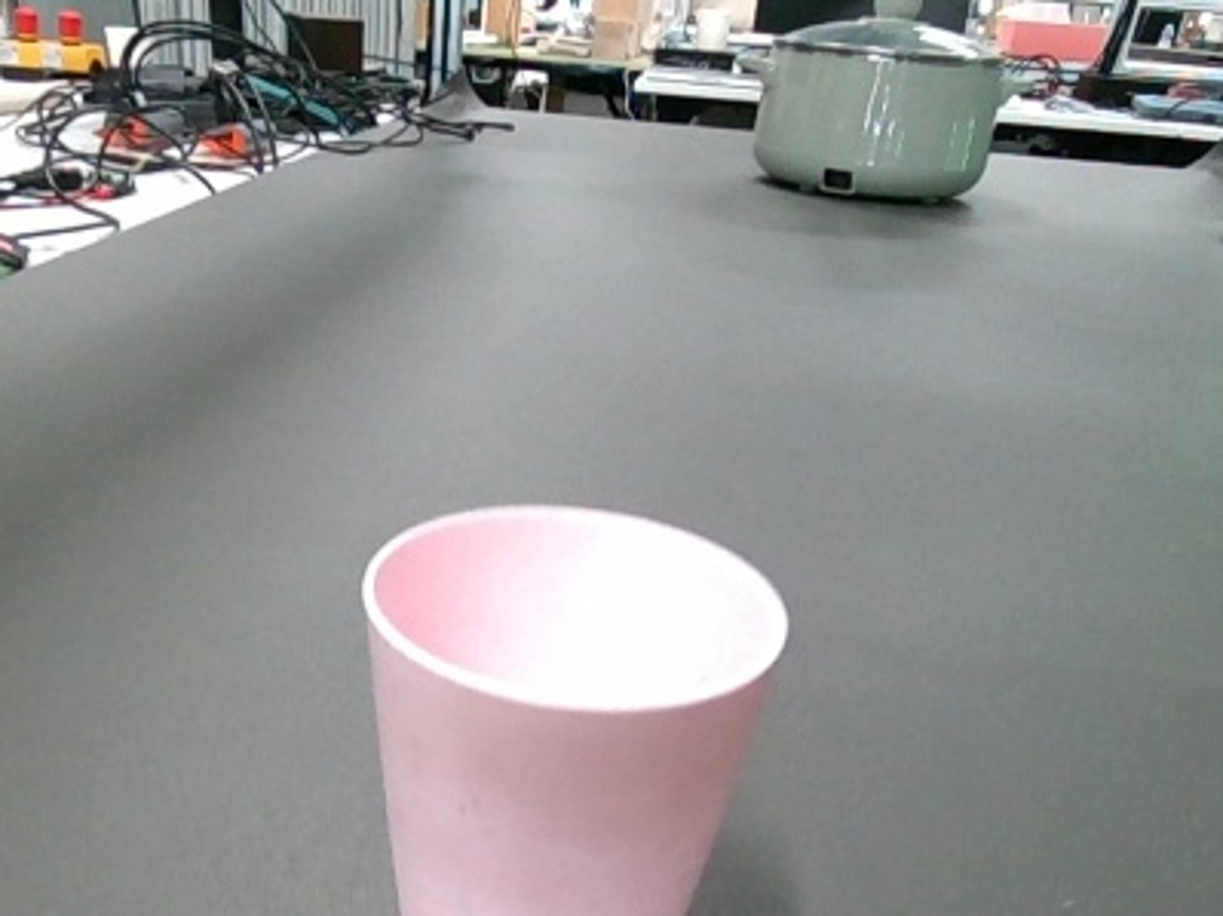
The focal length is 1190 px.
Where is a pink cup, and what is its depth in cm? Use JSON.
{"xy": [571, 660], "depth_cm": 24.6}
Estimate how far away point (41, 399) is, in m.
0.533
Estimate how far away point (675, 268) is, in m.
0.875
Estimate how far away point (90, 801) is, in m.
0.284
